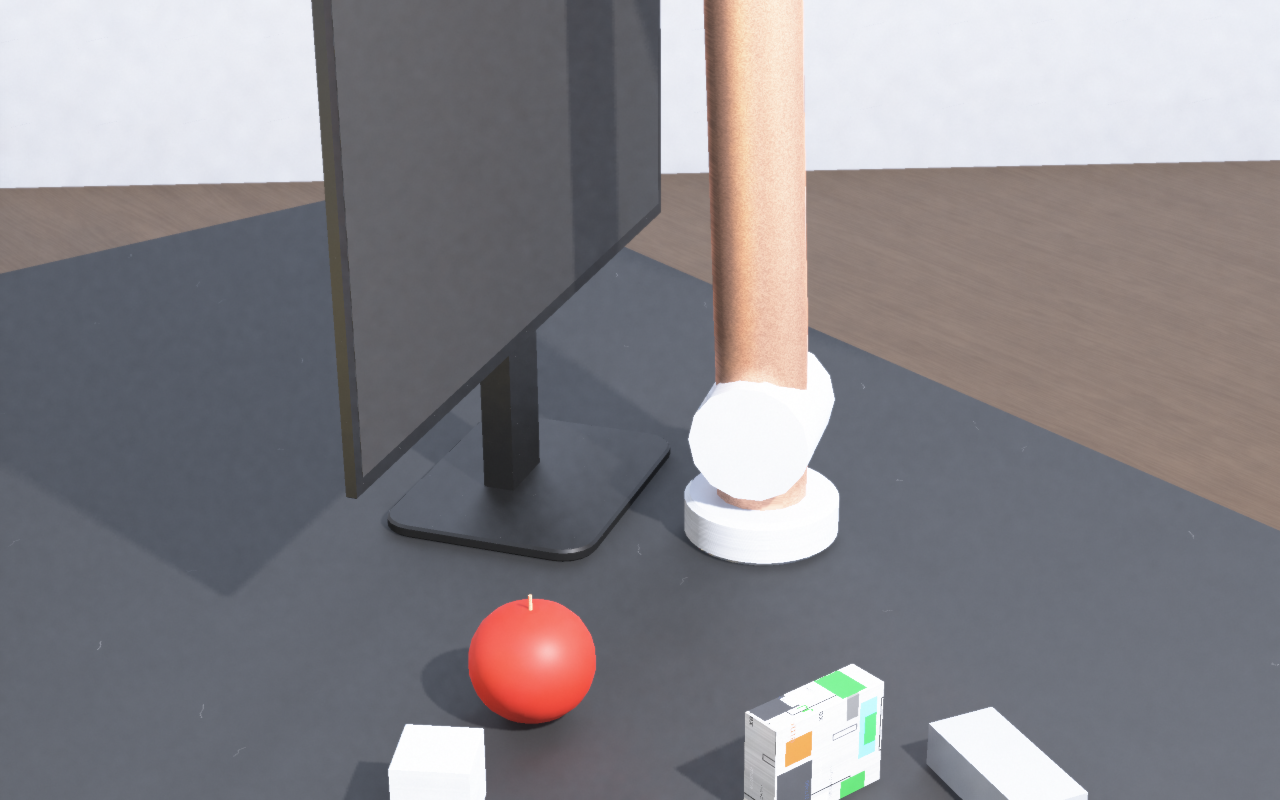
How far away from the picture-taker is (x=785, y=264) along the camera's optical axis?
1467 mm

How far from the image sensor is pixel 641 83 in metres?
1.760

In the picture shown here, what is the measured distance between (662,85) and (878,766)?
3.225m

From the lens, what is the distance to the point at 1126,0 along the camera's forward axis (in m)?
4.355

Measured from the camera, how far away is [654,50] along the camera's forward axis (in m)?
1.781

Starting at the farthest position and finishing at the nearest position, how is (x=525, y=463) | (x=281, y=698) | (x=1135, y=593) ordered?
(x=525, y=463)
(x=1135, y=593)
(x=281, y=698)

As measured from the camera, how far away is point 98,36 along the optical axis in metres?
4.268

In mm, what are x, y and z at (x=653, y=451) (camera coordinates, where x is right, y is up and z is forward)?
(11, -42, 1693)

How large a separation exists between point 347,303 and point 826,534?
0.441m

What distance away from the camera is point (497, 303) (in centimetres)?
151.9

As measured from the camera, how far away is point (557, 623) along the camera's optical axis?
4.317 ft

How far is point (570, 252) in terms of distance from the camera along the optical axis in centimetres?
165.1

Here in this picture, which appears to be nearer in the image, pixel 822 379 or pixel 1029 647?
pixel 1029 647

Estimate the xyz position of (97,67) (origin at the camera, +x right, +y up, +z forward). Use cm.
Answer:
(-112.3, 68.8, 429.4)

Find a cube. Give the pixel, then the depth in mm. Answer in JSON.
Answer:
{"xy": [438, 764], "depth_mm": 1214}

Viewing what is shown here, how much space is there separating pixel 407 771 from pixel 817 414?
461mm

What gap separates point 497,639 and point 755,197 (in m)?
0.363

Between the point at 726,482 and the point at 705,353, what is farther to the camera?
the point at 705,353
